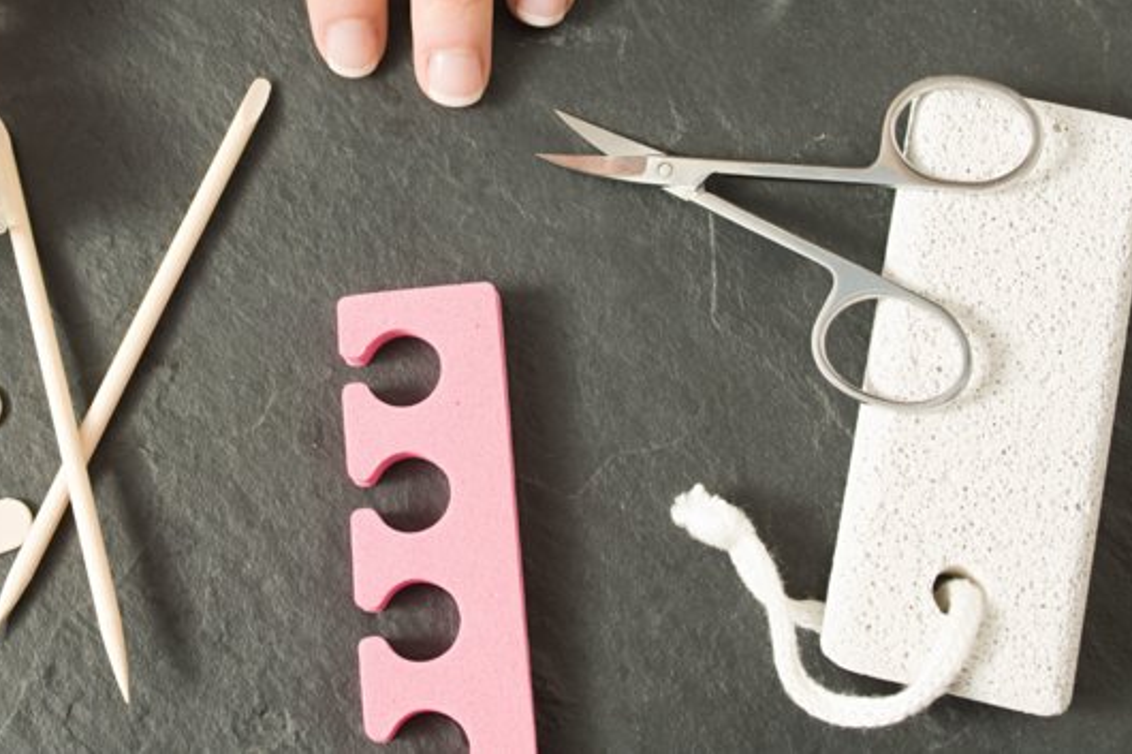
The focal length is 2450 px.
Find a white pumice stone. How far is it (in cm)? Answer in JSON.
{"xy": [1007, 419], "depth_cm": 43.3}
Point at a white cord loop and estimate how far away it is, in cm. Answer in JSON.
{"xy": [810, 618], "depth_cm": 43.5}
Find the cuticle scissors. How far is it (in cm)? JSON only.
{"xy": [842, 270], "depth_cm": 43.6}
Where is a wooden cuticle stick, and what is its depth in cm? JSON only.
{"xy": [58, 402], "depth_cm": 44.2}
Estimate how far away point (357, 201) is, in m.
0.46
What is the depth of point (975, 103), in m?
0.44
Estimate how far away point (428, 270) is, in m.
0.45
